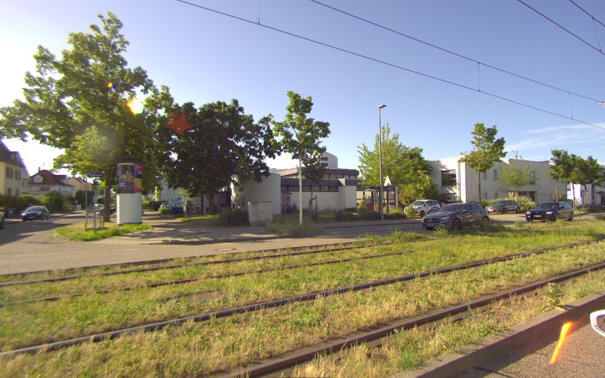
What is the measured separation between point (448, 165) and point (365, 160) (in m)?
24.8

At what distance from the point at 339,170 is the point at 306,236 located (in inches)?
1385

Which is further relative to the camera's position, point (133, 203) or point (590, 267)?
point (133, 203)

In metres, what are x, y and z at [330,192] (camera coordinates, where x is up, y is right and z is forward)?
(-0.39, 3.23, 35.40)

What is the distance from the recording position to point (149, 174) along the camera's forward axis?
120 ft

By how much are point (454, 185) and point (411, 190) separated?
324 inches

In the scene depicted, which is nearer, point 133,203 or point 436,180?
point 133,203

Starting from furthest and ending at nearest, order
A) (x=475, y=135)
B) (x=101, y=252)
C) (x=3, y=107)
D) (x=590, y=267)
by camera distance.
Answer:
(x=475, y=135)
(x=3, y=107)
(x=101, y=252)
(x=590, y=267)

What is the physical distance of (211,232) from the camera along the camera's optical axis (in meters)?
14.7

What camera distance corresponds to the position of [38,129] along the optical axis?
64.7 feet

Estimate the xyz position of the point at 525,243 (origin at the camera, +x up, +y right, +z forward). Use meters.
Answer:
(-1.54, 6.60, 9.12)

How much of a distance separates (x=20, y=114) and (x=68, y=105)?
7.03 metres

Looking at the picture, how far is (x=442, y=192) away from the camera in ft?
141

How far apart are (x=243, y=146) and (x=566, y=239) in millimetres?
19865

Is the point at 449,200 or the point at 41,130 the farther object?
the point at 449,200

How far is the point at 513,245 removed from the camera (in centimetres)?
888

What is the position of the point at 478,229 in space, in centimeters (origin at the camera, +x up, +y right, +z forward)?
(-173, 789, 1386)

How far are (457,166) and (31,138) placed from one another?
154 ft

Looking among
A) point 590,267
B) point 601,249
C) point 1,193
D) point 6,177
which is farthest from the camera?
point 6,177

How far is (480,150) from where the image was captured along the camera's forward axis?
76.5ft

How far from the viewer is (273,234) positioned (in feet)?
46.0

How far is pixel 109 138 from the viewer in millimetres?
19774

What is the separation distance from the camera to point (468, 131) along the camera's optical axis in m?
23.9
